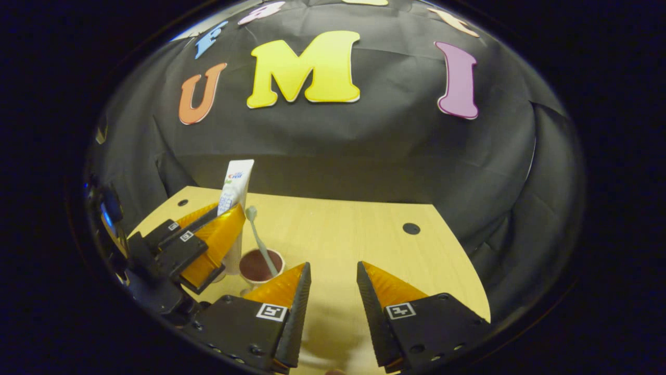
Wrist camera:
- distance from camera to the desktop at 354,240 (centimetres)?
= 40
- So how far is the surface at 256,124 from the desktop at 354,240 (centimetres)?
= 46
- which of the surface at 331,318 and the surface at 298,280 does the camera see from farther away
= surface at 331,318
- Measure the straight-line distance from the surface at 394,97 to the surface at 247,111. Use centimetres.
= 42
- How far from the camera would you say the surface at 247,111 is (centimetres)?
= 41
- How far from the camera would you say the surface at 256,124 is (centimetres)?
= 43
